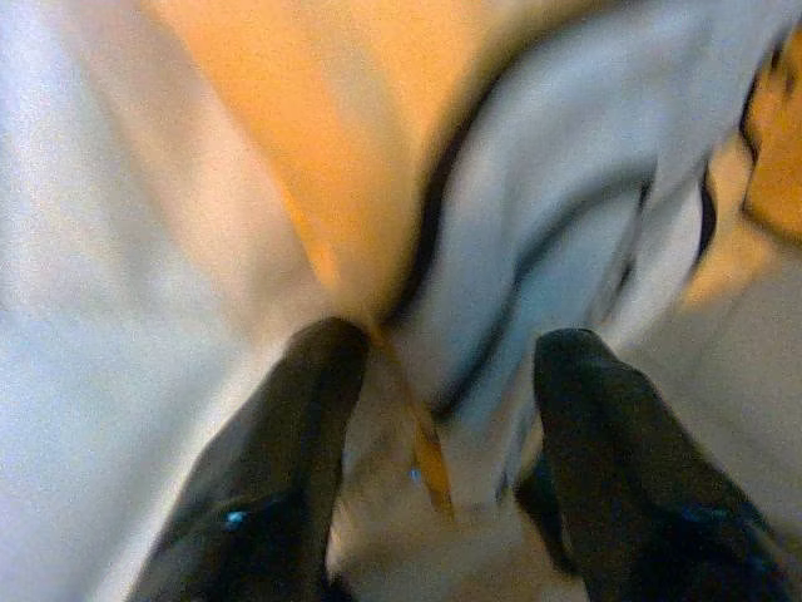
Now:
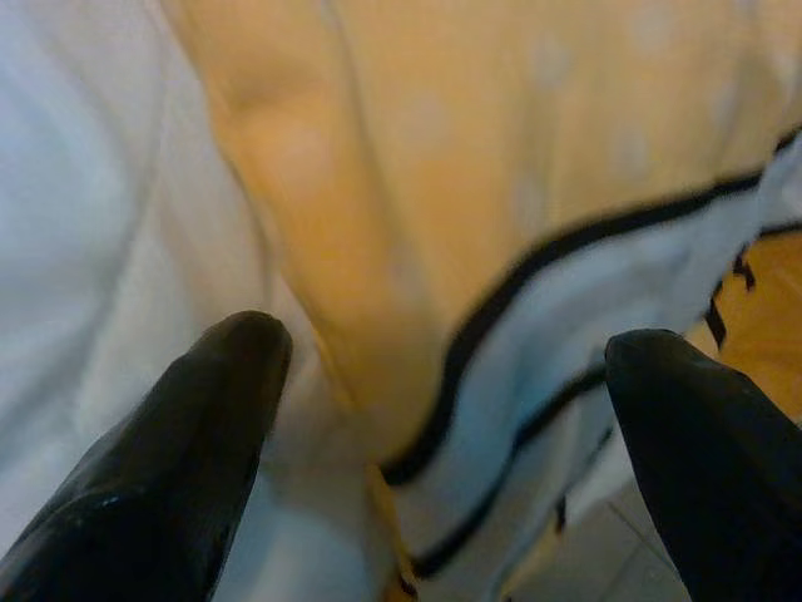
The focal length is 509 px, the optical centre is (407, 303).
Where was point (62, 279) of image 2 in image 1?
out of view
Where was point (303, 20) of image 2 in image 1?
out of view
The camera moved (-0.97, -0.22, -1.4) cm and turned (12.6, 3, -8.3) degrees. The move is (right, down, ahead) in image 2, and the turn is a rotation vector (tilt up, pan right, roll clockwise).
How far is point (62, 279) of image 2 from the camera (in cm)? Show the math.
In image 1: out of view, so can't triangulate
Estimated depth: about 8.4 cm
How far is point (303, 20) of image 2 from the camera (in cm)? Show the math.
In image 1: out of view, so can't triangulate
Estimated depth: about 8.6 cm
